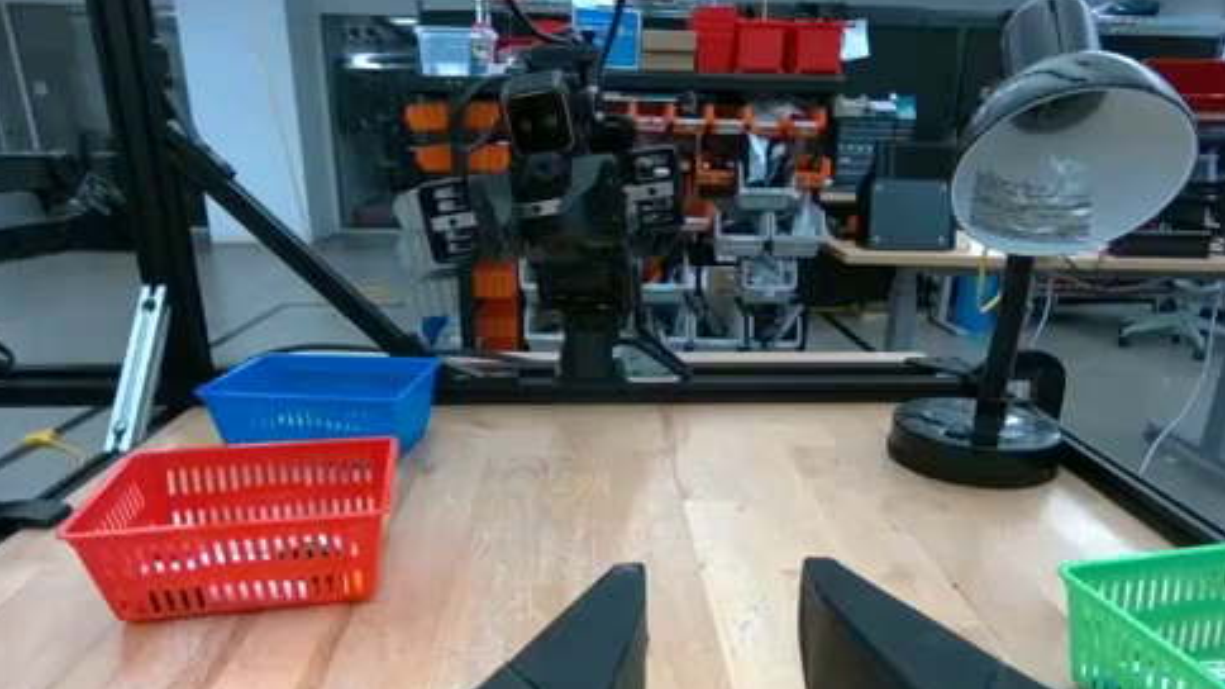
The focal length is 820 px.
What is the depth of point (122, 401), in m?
0.647
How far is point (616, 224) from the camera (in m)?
0.559
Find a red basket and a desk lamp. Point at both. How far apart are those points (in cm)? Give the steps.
Red basket: pixel (223, 528), depth ≈ 39.1 cm
Desk lamp: pixel (1074, 168), depth ≈ 49.9 cm
Gap across the image ≈ 51.4 cm
Depth gap = 49.9 − 39.1 = 10.8 cm
Total distance = √(gap across the image² + depth gap²) = √(51.4² + 10.8²) = 52.5 cm
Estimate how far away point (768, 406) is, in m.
0.756
